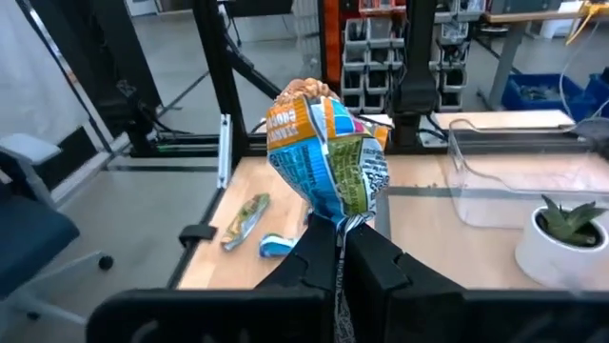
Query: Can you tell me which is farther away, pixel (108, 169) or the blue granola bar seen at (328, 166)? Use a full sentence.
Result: Between pixel (108, 169) and the blue granola bar seen at (328, 166), the object deeper in the scene is pixel (108, 169).
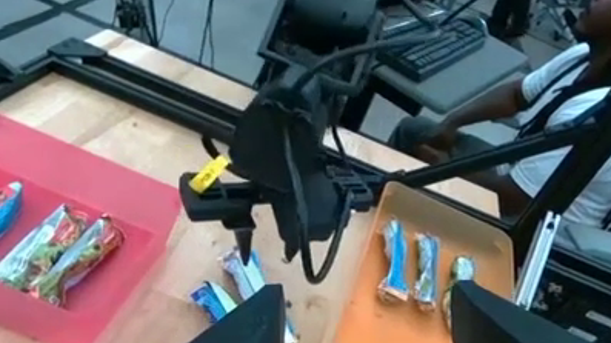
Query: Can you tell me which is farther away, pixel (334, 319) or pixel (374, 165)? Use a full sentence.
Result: Between pixel (334, 319) and pixel (374, 165), the object deeper in the scene is pixel (374, 165).
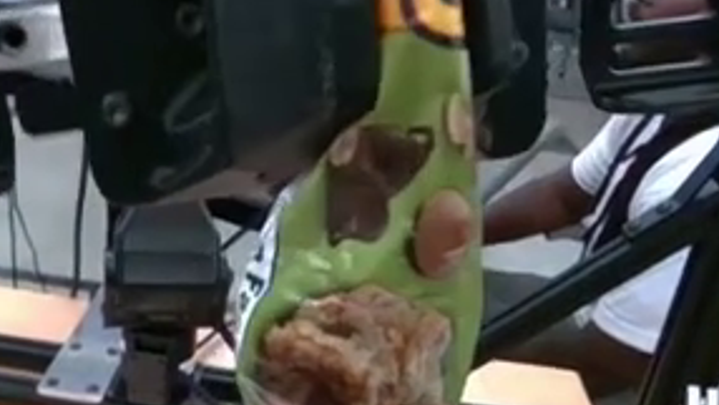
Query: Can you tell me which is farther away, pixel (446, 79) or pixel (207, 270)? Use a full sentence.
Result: Between pixel (446, 79) and pixel (207, 270), the object deeper in the scene is pixel (207, 270).
